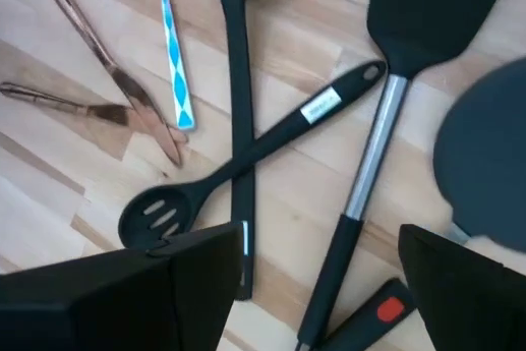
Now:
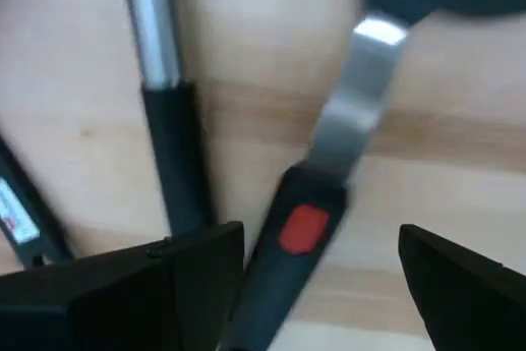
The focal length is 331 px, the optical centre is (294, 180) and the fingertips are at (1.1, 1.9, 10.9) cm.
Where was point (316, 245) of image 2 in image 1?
[393, 321]
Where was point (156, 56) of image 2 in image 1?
[355, 203]
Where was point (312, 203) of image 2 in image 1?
[398, 297]
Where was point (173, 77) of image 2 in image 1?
[357, 214]
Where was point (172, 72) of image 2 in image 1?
[358, 212]
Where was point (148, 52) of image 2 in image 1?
[352, 200]
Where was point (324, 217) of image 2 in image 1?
[401, 306]
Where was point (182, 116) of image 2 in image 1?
[353, 232]
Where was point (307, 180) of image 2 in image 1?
[400, 285]
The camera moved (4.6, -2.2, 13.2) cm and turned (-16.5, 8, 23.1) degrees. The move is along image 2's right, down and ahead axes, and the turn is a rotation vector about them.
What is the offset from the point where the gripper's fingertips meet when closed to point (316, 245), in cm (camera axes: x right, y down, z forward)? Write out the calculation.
In image 1: (393, 321)
Lens distortion: small
Corrected for the turn = (393, 321) rotated by (16.5, -8, -23.1) degrees = (365, 182)
Parallax in y = 182 − 245 = -63 px
Pixels from centre = 182 − 180 = 2 px
Depth = (focal length × move down − pixels from centre × move ahead) ÷ parallax = (331 × (-2.2) − 2 × 13.2) ÷ (-63) = (-728.2 − 26.4) ÷ (-63) = -754.6 ÷ (-63) = 12.0 cm
Right of the camera = (x − centre x) × depth ÷ focal length = (316 − 294) × 12.0 ÷ 331 = 0.8 cm
Down from the camera = (y − centre y) × depth ÷ focal length = (245 − 180) × 12.0 ÷ 331 = 2.4 cm
From the fingertips = (right, down, depth) − fingertips = (0.8, 2.4, 12.0) − (1.1, 1.9, 10.9) = (-0.3, 0.5, 1.1) cm
Is that point where the fingertips would close? maybe
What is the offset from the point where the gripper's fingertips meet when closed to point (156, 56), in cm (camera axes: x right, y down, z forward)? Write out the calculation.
In image 1: (355, 203)
Lens distortion: small
Corrected for the turn = (355, 203) rotated by (16.5, -8, -23.1) degrees = (295, 92)
Parallax in x = 295 − 156 = 139 px
Pixels from centre = 295 − 294 = 1 px
Depth = (focal length × move right − pixels from centre × move ahead) ÷ parallax = (331 × 4.6 − 1 × 13.2) ÷ 139 = (1522.6 − 13.2) ÷ 139 = 1509.4 ÷ 139 = 10.9 cm
Right of the camera = (x − centre x) × depth ÷ focal length = (156 − 294) × 10.9 ÷ 331 = -4.5 cm
Down from the camera = (y − centre y) × depth ÷ focal length = (56 − 180) × 10.9 ÷ 331 = -4.1 cm
From the fingertips = (right, down, depth) − fingertips = (-4.5, -4.1, 10.9) − (1.1, 1.9, 10.9) = (-5.6, -6.0, 0.0) cm
Is that point where the fingertips would close? no
